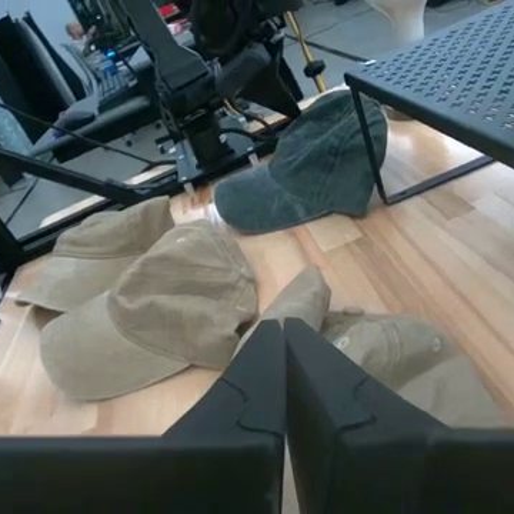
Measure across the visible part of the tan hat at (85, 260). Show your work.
Physical size ≈ 17.8 cm
Edges: (38, 306), (149, 200)
Apparent size = √((149 - 38)² + (306 - 200)²) = 153 px
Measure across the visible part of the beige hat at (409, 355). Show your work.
Physical size ≈ 12.7 cm
Edges: (345, 311), (503, 421)
Apparent size = √((503 - 345)² + (421 - 311)²) = 193 px
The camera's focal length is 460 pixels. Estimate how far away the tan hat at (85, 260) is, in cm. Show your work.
Depth = focal length · physical size / apparent size = 460 · 17.8 / 153 = 53.5 cm
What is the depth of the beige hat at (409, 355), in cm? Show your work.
Depth = focal length · physical size / apparent size = 460 · 12.7 / 193 = 30.3 cm
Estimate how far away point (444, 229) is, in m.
0.406
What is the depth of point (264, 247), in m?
0.499
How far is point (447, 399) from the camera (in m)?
0.254
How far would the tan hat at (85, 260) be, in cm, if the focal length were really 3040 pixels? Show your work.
Depth = focal length · physical size / apparent size = 3040 · 17.8 / 153 = 353.7 cm
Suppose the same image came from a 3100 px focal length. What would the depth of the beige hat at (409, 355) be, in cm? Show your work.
Depth = focal length · physical size / apparent size = 3100 · 12.7 / 193 = 204.0 cm
